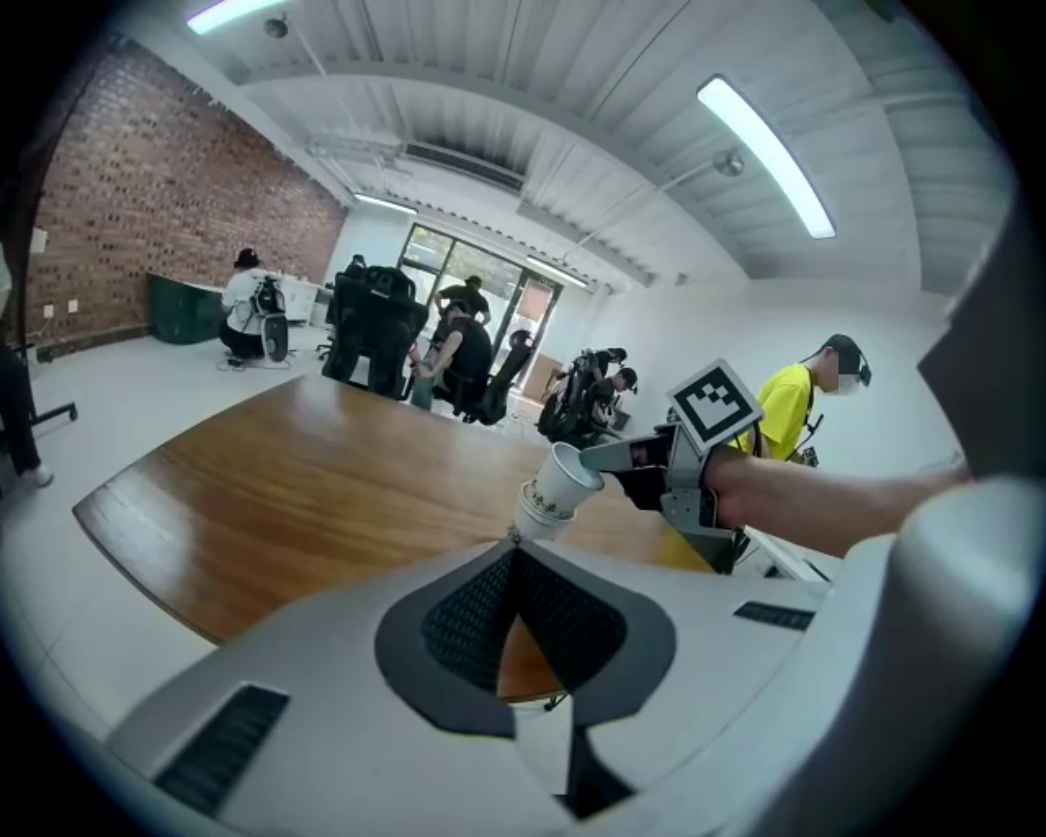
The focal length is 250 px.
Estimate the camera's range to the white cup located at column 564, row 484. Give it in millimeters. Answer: 244 mm.
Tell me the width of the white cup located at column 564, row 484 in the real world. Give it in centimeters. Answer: 7.0 cm.
